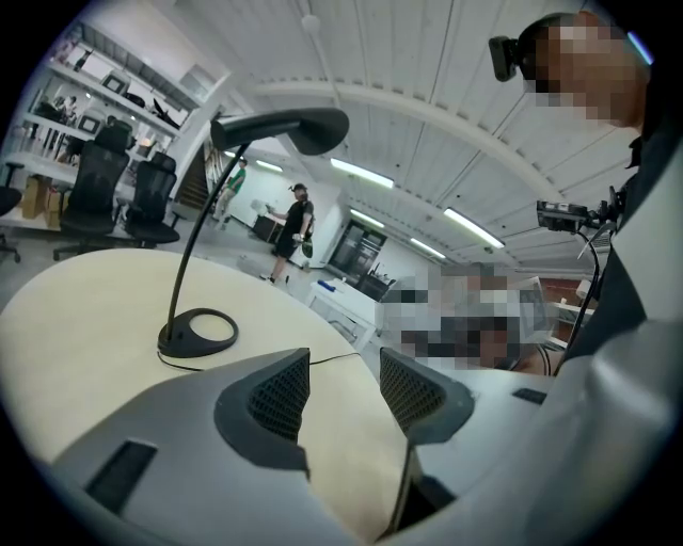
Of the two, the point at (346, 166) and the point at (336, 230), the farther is the point at (336, 230).
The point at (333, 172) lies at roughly 3.76 m from the camera.
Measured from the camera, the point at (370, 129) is 1.86 m away.
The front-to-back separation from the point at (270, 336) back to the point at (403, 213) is 3.69 m.
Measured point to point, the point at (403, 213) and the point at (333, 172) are 2.18 m apart.
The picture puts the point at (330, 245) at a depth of 5.35 m.
